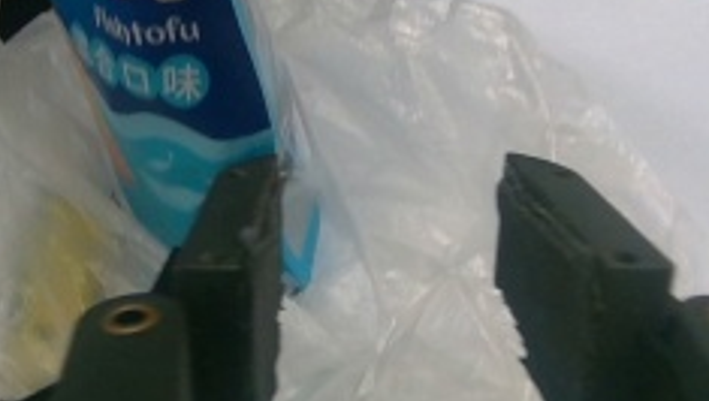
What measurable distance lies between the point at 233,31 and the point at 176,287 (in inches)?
4.62

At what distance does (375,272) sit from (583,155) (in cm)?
10.9

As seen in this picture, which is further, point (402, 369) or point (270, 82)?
point (402, 369)

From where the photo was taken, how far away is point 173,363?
2.52 inches

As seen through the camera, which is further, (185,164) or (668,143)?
(668,143)

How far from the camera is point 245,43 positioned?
0.588ft

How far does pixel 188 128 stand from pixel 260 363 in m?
0.133

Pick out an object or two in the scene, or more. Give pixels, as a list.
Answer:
- clear plastic bag (423, 113)

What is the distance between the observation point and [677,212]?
262 mm

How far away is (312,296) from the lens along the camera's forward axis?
0.817 ft

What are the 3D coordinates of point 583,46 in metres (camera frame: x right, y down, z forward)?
(0.120, -0.081, 0.343)

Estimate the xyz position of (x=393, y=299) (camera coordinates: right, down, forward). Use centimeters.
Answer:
(1.4, 3.7, 24.6)

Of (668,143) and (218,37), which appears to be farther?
(668,143)

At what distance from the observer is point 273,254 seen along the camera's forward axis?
87 millimetres

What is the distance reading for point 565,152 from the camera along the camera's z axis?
0.950 ft

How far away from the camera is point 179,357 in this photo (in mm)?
65

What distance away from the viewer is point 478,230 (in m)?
0.265

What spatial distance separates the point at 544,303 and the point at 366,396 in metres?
0.143
